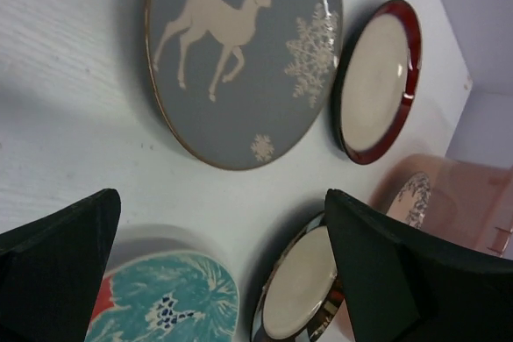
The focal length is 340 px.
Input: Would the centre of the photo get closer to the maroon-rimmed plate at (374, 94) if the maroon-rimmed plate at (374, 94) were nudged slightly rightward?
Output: no
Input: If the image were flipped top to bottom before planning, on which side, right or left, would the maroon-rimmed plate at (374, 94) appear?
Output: right
